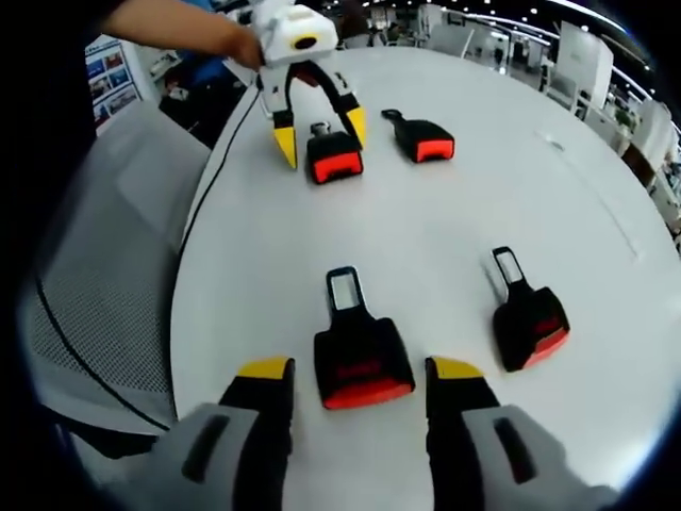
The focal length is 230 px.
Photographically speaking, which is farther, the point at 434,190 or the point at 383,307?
the point at 434,190

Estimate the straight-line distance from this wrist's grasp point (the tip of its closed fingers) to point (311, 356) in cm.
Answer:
3.1

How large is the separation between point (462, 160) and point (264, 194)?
229mm

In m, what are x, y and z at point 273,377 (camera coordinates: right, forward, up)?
(-0.033, 0.085, -0.052)

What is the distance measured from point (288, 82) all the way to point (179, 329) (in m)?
0.283

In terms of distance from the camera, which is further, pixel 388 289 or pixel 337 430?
pixel 388 289

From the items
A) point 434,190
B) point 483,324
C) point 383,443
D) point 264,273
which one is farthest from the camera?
point 434,190

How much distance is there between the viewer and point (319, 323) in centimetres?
14.7

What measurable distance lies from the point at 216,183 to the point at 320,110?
0.226 metres

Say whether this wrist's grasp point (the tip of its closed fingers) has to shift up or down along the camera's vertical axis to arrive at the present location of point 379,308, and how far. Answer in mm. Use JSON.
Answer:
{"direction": "up", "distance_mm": 30}

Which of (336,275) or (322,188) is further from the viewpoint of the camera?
(322,188)

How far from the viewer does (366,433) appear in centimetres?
10.6

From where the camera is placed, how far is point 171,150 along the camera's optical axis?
0.795 feet

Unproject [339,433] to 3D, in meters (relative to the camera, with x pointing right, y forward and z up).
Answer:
(-0.006, 0.107, -0.106)

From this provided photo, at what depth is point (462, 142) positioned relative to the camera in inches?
9.55

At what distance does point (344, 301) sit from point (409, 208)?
0.100 metres

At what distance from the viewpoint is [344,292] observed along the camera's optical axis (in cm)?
15.6

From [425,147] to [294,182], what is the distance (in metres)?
0.143

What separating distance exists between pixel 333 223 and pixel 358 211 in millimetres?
24

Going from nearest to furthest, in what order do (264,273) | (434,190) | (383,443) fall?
(383,443) → (264,273) → (434,190)

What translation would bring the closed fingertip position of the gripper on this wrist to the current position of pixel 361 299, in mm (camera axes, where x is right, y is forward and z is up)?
(4, 23, 35)

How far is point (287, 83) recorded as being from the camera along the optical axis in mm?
188

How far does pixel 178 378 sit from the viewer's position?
5.10 inches

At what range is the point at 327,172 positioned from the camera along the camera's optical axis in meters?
0.202

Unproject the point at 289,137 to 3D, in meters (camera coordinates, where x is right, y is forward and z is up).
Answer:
(-0.063, 0.207, 0.130)

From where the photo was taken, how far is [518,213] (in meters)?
0.174

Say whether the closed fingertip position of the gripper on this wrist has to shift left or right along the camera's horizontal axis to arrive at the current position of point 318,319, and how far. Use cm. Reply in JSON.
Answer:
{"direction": "left", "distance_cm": 2.5}
